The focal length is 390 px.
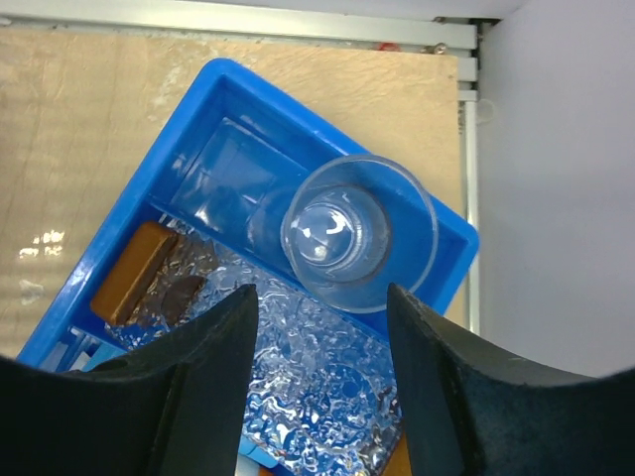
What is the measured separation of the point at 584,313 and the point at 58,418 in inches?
13.16

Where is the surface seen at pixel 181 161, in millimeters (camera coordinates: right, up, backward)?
(-89, 51, -240)

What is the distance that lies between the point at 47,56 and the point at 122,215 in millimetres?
155

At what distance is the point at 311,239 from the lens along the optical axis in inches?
10.24

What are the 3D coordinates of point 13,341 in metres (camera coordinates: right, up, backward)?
(-0.217, -0.068, -0.268)

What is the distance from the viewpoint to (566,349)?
1.004 ft

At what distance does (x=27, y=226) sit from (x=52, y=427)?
28.9cm

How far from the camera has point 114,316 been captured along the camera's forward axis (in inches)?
8.17

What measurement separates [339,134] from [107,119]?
17.2 centimetres

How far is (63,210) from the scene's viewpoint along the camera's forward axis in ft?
0.891

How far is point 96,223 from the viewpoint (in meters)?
0.277

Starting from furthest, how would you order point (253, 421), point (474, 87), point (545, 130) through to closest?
1. point (474, 87)
2. point (545, 130)
3. point (253, 421)

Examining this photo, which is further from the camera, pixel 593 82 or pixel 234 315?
pixel 593 82

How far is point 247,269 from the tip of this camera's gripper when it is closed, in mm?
76

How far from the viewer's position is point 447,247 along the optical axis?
26.7cm

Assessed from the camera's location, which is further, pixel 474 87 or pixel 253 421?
pixel 474 87

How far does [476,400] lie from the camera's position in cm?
5.9

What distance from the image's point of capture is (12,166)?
0.863 feet

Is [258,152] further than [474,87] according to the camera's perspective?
No

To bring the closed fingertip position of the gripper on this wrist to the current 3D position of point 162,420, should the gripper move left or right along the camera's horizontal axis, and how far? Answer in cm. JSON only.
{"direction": "left", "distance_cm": 2.4}

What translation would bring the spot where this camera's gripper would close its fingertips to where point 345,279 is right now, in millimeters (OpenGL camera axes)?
(14, -5, -102)

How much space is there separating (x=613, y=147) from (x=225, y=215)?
276mm

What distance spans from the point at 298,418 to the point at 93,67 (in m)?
0.271

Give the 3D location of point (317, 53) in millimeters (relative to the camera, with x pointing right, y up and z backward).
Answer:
(-7, 152, -308)

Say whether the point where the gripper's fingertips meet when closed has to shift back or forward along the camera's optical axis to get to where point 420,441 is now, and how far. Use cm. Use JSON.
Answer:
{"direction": "back", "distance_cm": 5.7}

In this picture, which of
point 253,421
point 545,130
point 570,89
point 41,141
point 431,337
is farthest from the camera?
point 545,130

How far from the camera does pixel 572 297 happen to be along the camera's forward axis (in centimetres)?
29.8
